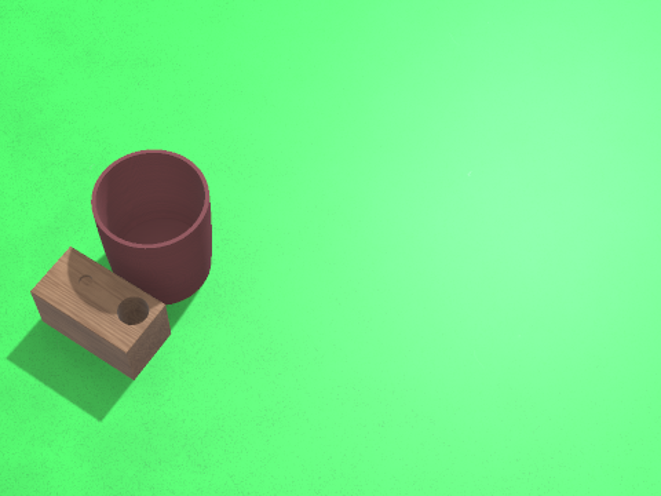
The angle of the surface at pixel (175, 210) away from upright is 4 degrees.
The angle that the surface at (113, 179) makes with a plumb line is 1 degree.
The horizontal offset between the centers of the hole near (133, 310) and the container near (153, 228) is 3.4 inches.
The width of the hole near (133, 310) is 1.1 inches.
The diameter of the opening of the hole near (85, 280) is 0.5 inches.
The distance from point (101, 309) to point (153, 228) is 5.2 inches.
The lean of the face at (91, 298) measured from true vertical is 90 degrees.
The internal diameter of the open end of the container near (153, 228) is 3.8 inches.
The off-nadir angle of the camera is 31 degrees.
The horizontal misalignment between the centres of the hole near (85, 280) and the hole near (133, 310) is 2.1 inches.
